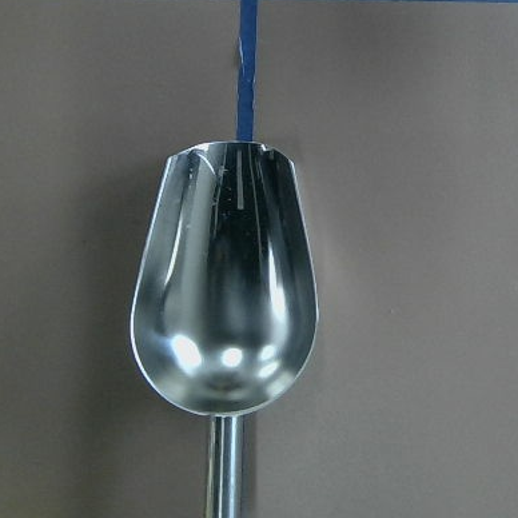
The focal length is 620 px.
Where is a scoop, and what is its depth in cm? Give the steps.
Location: (223, 318)
Edge pixels: (133, 311), (312, 345)
Apparent span = √((312 - 133)² + (345 - 311)²) = 182 px
Actual span ≈ 9.7 cm
Distance from the camera = focal length · actual span / apparent span = 620 · 9.7 / 182 = 33.0 cm
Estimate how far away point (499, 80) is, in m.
0.362
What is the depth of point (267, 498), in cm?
36.4
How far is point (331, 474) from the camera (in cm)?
36.3
